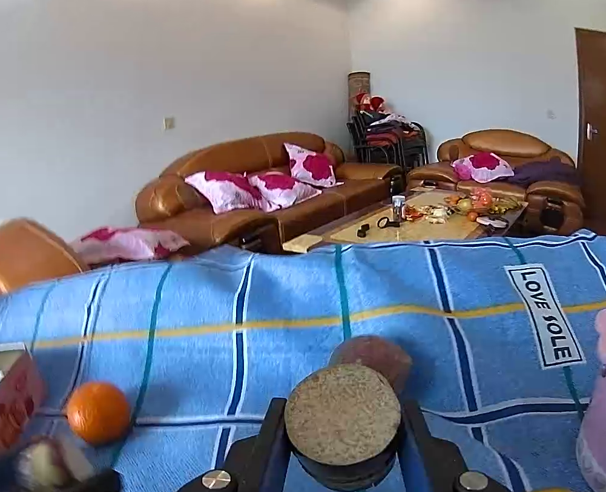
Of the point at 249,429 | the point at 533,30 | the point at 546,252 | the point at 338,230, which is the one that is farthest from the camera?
the point at 533,30

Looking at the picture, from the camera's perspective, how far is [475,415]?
7.37 inches

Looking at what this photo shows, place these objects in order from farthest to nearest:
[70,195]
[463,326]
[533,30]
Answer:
[533,30], [70,195], [463,326]

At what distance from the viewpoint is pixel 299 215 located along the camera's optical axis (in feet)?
7.62

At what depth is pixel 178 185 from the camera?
2.34 meters

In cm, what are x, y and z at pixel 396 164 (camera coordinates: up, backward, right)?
(84.5, -361.5, 92.0)

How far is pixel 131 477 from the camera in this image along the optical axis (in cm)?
17.6

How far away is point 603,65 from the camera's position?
8.119ft

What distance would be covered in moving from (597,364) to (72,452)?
1.042ft

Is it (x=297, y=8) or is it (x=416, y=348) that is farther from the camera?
(x=297, y=8)

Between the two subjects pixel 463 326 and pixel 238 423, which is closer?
pixel 238 423

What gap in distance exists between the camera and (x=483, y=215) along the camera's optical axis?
165.8 centimetres

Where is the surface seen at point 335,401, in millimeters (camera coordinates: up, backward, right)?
(-45, -101, 9)

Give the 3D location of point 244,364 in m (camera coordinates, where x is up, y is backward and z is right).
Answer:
(-0.084, -0.258, -0.043)

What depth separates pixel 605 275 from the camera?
242 mm

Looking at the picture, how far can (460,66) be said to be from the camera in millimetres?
3456

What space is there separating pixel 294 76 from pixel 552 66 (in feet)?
8.62

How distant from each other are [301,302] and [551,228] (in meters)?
2.91

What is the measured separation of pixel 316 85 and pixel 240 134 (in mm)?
1211

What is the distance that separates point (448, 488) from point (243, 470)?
48 millimetres

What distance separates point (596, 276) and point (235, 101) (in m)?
3.15

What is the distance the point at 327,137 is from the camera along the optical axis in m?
3.96
